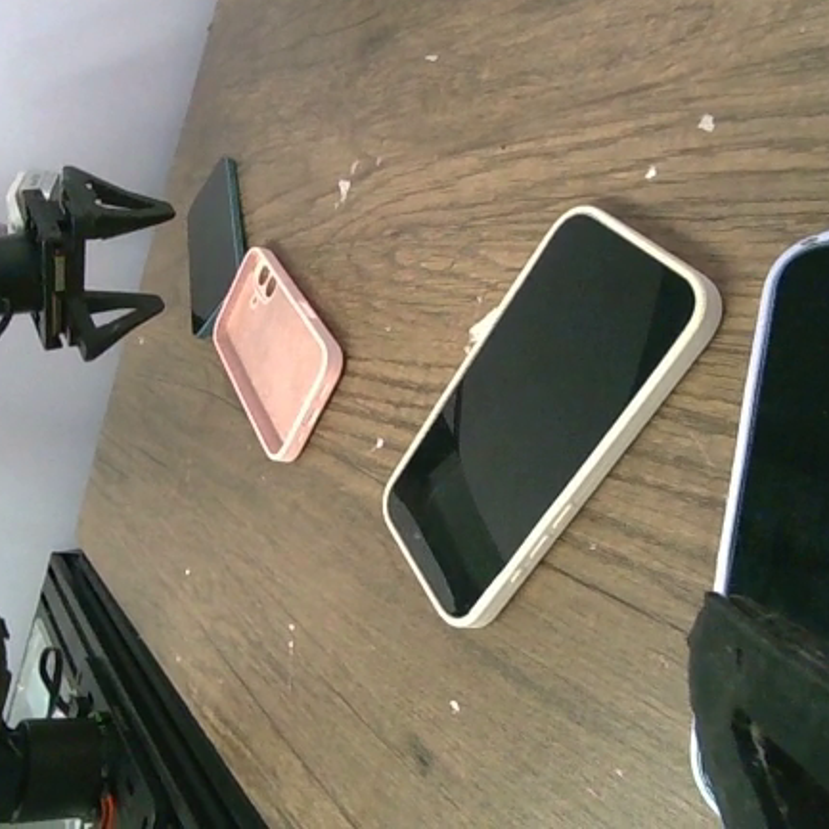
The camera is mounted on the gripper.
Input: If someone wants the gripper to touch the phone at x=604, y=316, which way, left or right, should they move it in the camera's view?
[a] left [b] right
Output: [b] right
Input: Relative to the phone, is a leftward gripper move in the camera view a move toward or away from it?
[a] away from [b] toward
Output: [a] away from
